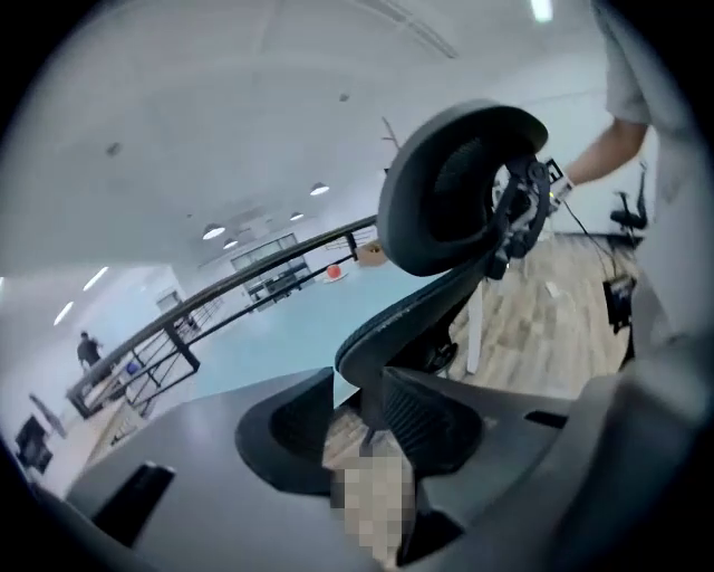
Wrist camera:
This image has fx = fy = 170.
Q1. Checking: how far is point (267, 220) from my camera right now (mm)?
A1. roughly 5638 millimetres

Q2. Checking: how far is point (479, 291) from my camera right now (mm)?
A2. roughly 699 millimetres

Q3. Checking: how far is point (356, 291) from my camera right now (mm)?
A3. roughly 717 millimetres

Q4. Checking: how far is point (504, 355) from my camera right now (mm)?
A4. roughly 886 millimetres

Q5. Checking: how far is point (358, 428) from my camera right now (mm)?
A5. roughly 955 millimetres

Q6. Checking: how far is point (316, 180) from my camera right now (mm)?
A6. roughly 4884 millimetres

